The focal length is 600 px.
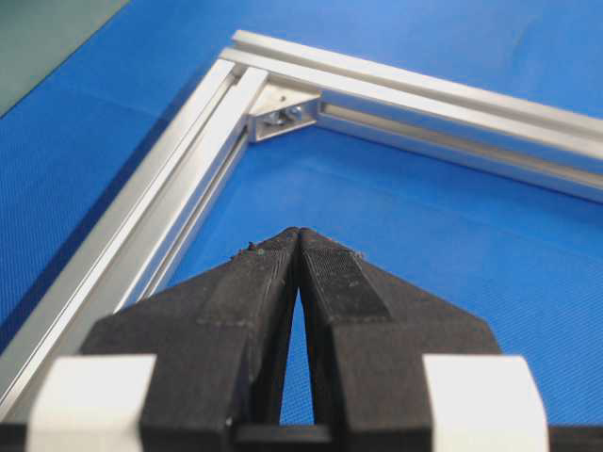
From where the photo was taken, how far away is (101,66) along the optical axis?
0.344 metres

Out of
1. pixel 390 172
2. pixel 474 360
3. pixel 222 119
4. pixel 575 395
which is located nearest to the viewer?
pixel 474 360

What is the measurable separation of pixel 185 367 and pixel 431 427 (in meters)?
0.028

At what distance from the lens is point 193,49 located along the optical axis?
358 millimetres

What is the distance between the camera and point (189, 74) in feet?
1.125

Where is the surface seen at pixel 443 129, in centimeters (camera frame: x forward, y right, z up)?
(29.8, 7.6, 4.6)

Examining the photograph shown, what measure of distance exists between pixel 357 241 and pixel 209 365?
0.688 ft

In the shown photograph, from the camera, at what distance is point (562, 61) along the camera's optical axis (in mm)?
372

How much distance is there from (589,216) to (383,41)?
16.2cm

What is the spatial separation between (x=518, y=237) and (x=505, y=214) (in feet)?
0.048

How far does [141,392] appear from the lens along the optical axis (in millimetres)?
64

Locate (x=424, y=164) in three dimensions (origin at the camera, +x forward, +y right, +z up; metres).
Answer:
(0.308, 0.069, 0.030)

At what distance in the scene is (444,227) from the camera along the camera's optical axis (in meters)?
0.283

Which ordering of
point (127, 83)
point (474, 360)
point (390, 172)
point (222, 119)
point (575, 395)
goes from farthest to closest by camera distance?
point (127, 83) → point (390, 172) → point (222, 119) → point (575, 395) → point (474, 360)

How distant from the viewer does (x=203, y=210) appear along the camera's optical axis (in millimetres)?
268

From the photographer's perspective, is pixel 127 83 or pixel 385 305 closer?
pixel 385 305

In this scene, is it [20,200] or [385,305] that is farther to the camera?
[20,200]

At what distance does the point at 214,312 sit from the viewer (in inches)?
3.19

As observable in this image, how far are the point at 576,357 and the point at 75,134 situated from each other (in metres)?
0.256

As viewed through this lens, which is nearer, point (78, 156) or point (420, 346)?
point (420, 346)

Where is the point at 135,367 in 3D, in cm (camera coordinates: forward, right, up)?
(6.8, -1.8, -1.6)

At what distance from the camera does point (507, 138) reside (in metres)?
0.290

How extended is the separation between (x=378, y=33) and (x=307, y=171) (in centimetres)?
13.3
